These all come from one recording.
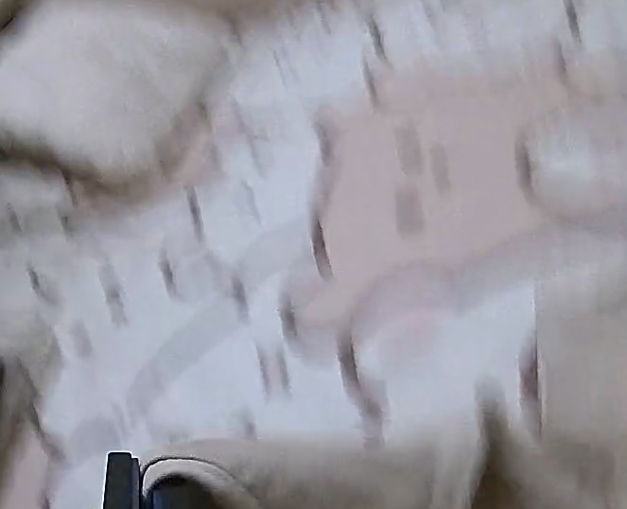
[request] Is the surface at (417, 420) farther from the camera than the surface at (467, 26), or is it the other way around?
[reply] It's the surface at (467, 26).
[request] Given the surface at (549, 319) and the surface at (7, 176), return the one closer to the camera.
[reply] the surface at (549, 319)
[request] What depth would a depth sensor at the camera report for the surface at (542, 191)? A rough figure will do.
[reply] I'd say 17 inches.
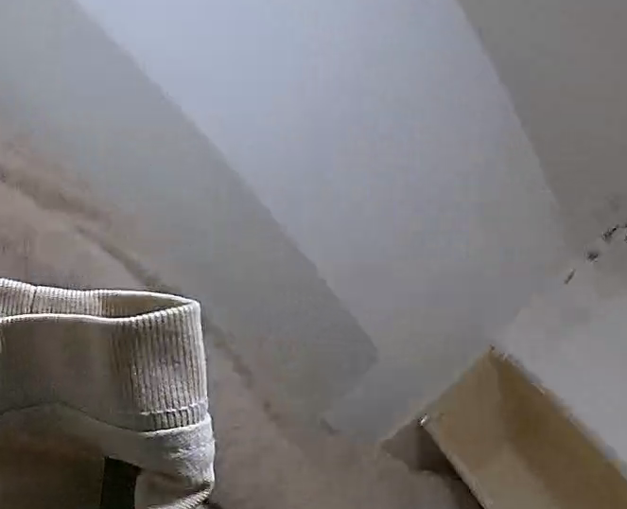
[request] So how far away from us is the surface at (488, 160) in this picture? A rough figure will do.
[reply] Around 48 inches.
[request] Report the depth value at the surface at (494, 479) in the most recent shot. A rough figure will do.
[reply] It's roughly 54 inches from the lens.
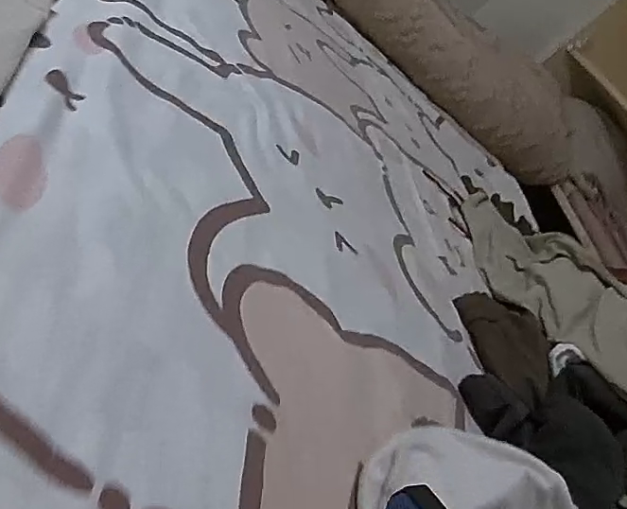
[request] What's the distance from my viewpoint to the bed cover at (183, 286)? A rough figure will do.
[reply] It's 10 inches away.
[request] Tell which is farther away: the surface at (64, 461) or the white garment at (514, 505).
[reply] Probably the white garment at (514, 505).
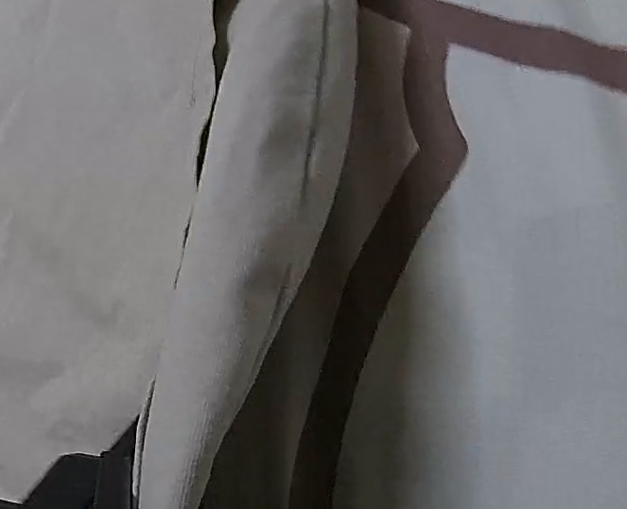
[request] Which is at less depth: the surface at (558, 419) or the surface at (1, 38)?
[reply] Going with the surface at (558, 419).
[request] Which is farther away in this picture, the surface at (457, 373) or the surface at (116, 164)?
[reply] I'd go with the surface at (116, 164).
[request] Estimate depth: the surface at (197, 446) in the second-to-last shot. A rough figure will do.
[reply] Its depth is about 8 inches.
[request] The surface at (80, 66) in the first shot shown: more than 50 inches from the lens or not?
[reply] No.
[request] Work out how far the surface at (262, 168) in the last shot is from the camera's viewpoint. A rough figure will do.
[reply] The camera is 4 inches from the surface at (262, 168) in the last shot.
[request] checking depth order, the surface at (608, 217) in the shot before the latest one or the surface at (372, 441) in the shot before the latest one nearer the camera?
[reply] The surface at (372, 441) in the shot before the latest one, by the look of it.
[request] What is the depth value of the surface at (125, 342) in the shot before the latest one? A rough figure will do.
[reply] It's roughly 8 inches from the lens.
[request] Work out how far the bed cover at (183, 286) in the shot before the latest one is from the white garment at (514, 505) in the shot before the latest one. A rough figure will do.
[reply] Estimated: 7 inches.
